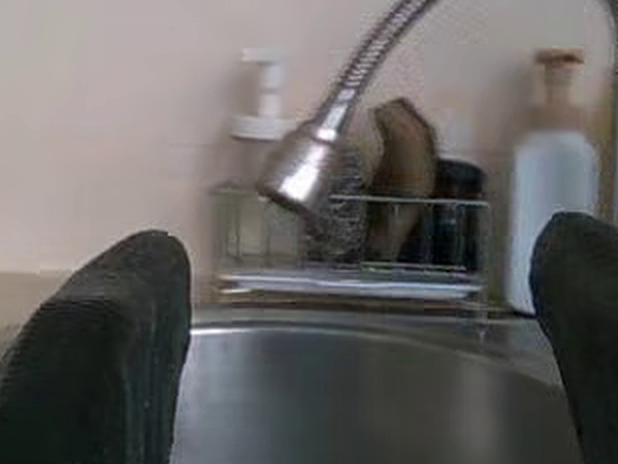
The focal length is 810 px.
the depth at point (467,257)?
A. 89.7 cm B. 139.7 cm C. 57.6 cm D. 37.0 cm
C.
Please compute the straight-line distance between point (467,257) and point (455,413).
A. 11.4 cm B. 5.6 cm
A.
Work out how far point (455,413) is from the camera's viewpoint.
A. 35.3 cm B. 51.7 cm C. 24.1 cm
B.
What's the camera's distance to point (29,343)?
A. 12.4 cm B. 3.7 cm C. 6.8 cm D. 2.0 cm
C.
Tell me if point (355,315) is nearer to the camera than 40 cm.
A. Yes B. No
B.
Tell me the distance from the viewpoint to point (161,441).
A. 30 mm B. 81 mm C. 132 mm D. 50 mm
B.
